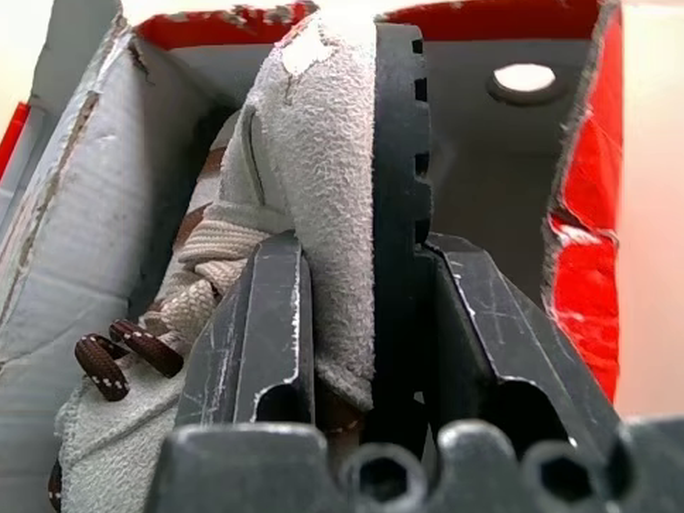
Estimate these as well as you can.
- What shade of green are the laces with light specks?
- They're brown, not green.
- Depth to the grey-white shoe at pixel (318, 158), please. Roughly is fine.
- 0.09 m
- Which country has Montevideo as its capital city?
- Montevideo is the capital of Uruguay.
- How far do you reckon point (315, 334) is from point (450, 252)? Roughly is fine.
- 0.02 m
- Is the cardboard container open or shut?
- Open
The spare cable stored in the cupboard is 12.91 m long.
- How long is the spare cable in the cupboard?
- The spare cable is 12.91 m long.
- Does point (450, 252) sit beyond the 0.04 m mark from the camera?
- Yes
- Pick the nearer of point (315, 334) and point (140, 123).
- Point (315, 334)
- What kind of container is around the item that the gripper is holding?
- It is a worn cardboard box with red edges and a grey inside.
